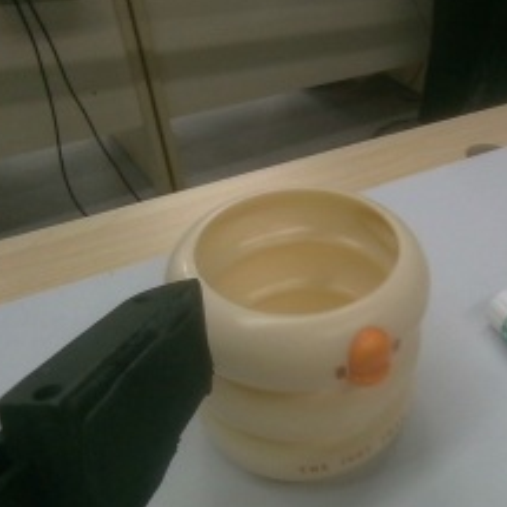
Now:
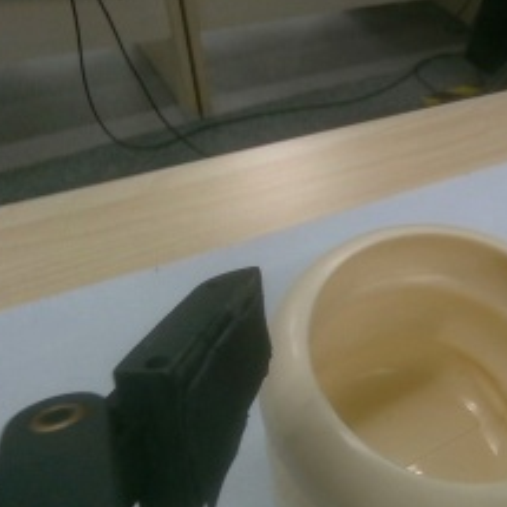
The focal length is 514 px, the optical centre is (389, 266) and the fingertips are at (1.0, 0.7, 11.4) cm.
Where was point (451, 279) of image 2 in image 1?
[315, 227]
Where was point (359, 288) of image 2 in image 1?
[241, 242]
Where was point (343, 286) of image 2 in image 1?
[225, 240]
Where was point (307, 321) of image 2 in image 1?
[192, 252]
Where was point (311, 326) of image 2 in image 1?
[195, 254]
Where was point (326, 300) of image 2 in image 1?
[212, 246]
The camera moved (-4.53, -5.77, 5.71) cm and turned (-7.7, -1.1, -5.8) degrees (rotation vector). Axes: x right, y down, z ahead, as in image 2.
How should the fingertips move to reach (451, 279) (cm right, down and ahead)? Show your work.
Same point in image 1: (315, 227)
Lens distortion: small
Corrected for the turn = (315, 227) rotated by (7.7, 1.1, 5.8) degrees = (332, 150)
Disparity in y = 150 - 279 = -129 px
Pixels from centre = 150 - 266 = -116 px
Depth = (focal length × move down - pixels from centre × move ahead) / disparity = (514 × (-5.77) - (-116) × 5.71) / (-129) = (-2965.78 - (-662.36)) / (-129) = -2303.42 / (-129) = 17.9 cm
Right of the camera = (x - centre x) × depth / focal length = (451 - 389) × 17.9 / 514 = 2.2 cm
Down from the camera = (y - centre y) × depth / focal length = (279 - 266) × 17.9 / 514 = 0.5 cm
Offset = (right, down, depth) - fingertips = (2.2, 0.5, 17.9) - (1.0, 0.7, 11.4) = (1.2, -0.2, 6.5) cm
Between the fingers? no
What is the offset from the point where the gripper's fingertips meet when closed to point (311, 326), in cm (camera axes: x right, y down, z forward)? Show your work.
Same point in image 1: (195, 254)
Lens distortion: small
Corrected for the turn = (195, 254) rotated by (7.7, 1.1, 5.8) degrees = (209, 165)
Disparity in y = 165 - 326 = -161 px
Pixels from centre = 165 - 266 = -101 px
Depth = (focal length × move down - pixels from centre × move ahead) / disparity = (514 × (-5.77) - (-101) × 5.71) / (-161) = (-2965.78 - (-576.71)) / (-161) = -2389.07 / (-161) = 14.8 cm
Right of the camera = (x - centre x) × depth / focal length = (311 - 389) × 14.8 / 514 = -2.2 cm
Down from the camera = (y - centre y) × depth / focal length = (326 - 266) × 14.8 / 514 = 1.7 cm
Offset = (right, down, depth) - fingertips = (-2.2, 1.7, 14.8) - (1.0, 0.7, 11.4) = (-3.2, 1.0, 3.4) cm
Between the fingers? no
